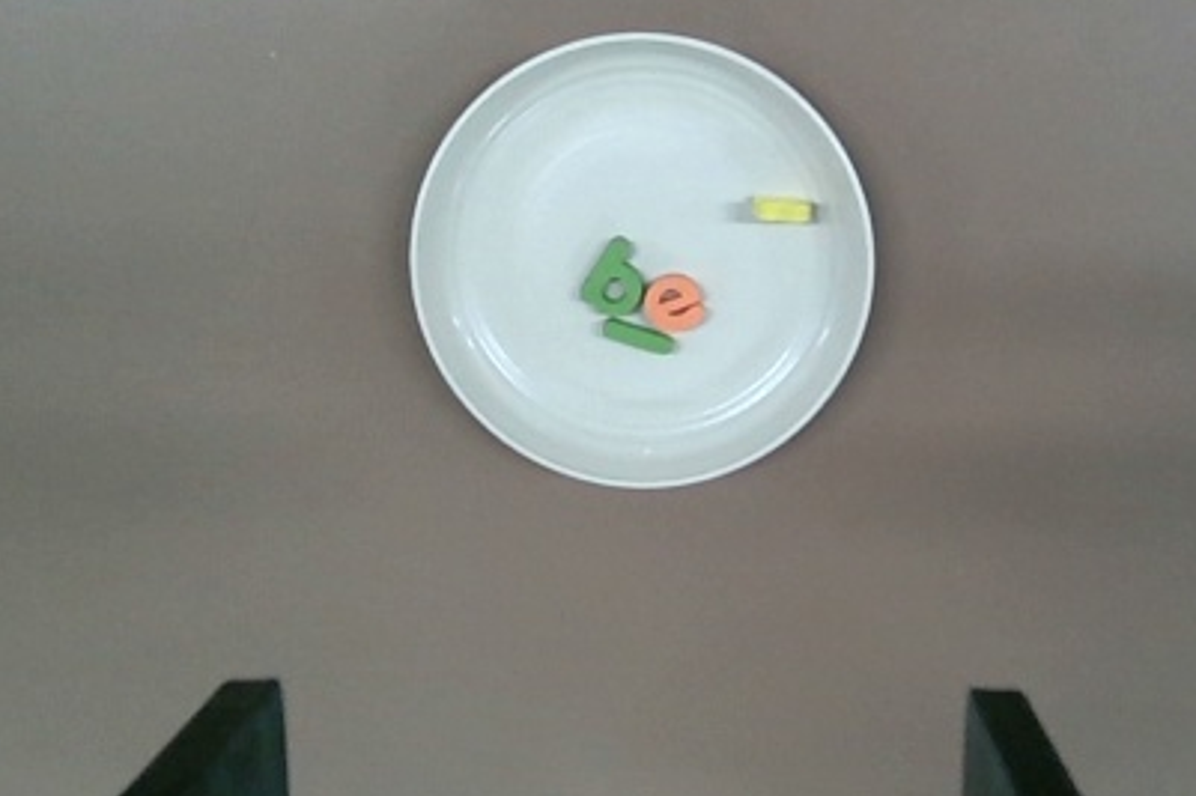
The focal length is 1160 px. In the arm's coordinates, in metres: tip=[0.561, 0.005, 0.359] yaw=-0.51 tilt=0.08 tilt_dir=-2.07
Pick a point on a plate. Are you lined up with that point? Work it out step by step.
Plate: at (639, 138)
Spot straight below the gripper: (677, 276)
Offset right in the picture ≈ -0.014 m
Offset up in the picture ≈ 0.061 m
Picture right, in the arm's axes = (cos(yaw), sin(yaw)) = (cos(-0.51), sin(-0.51)) = (0.873, -0.488)
Picture up, in the arm's axes = (-sin(yaw), cos(yaw)) = (0.488, 0.873)
Move = offset right × picture right + offset up × picture up = -0.014 × (0.873, -0.488) + 0.061 × (0.488, 0.873) = (0.018, 0.060) m
Target = tip + move = (0.561, 0.005) + (0.018, 0.060) = (0.579, 0.065) m
Length of the move = √(0.018² + 0.060²) = 0.063 m
Lined up (within 0.02 m)? 0.063 ≥ 0.02, so no
